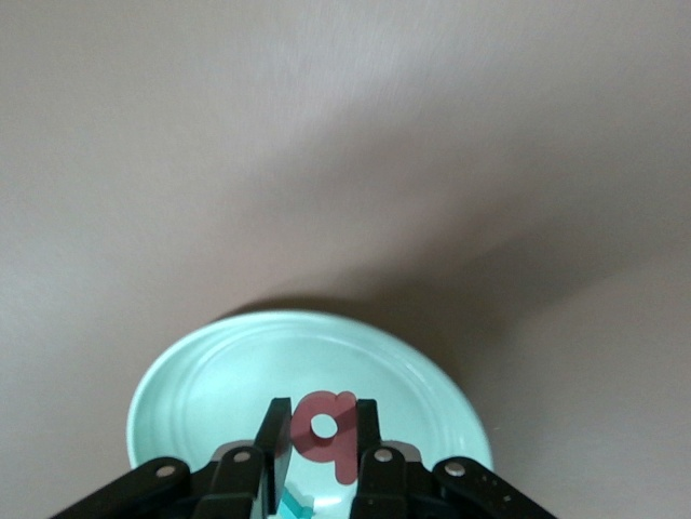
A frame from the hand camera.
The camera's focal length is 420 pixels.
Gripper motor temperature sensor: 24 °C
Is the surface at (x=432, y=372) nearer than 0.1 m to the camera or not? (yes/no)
No.
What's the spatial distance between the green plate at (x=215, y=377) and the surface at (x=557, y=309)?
Approx. 0.185 m.
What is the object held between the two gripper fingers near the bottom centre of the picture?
It is a reddish-pink piece with a rounded loop and a round hole, resembling a letter.
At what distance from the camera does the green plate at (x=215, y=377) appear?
Approx. 0.234 m.
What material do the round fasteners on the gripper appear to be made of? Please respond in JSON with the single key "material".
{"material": "metal"}
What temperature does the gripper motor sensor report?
The gripper motor sensor reports a temperature of 24 °C.
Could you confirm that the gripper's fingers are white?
No, the gripper's fingers are black.
